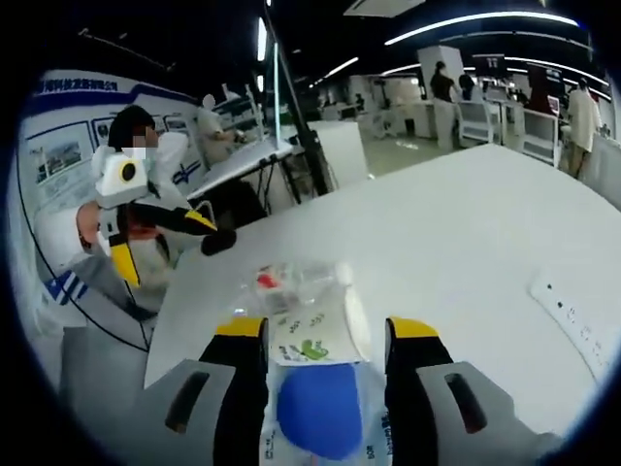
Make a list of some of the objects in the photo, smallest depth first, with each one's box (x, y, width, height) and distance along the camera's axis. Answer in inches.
clear plastic bag: [233, 260, 119, 57]; 8.8 in
white chair: [457, 102, 38, 41]; 65.9 in
white chair: [381, 110, 24, 27]; 156.7 in
white chair: [357, 111, 32, 29]; 163.6 in

